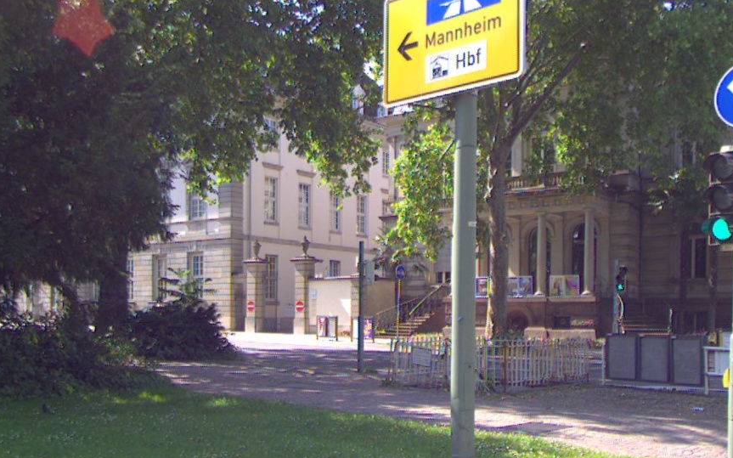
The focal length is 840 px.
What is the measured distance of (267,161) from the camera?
174 feet

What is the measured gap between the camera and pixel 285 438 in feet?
27.7

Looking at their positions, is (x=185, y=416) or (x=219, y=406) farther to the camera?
(x=219, y=406)

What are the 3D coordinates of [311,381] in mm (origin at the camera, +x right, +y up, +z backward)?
(-1046, -2764, -15566)

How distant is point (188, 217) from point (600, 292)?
25.6 metres

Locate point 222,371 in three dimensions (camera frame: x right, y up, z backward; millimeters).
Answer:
(-2982, -2842, -16989)

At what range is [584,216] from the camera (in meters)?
36.8

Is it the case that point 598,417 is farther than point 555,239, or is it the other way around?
point 555,239

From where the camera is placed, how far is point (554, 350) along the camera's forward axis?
16649 mm

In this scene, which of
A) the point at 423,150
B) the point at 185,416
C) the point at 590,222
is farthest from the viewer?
the point at 590,222

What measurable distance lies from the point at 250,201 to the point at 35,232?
131 ft

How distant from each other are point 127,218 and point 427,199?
2541cm

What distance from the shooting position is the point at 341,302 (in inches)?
1745

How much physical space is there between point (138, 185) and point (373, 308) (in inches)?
1328

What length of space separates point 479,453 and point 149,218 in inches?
286

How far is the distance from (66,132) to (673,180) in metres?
29.6

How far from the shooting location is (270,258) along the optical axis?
52.9 meters

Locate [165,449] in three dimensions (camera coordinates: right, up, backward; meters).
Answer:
(-1.90, -1.99, -7.60)

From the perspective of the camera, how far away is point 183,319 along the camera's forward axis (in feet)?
76.1

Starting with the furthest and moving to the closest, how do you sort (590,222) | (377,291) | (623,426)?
(377,291) → (590,222) → (623,426)

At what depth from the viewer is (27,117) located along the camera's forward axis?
13258 millimetres

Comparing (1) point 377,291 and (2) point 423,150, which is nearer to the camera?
(2) point 423,150

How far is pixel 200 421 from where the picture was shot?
9392 mm
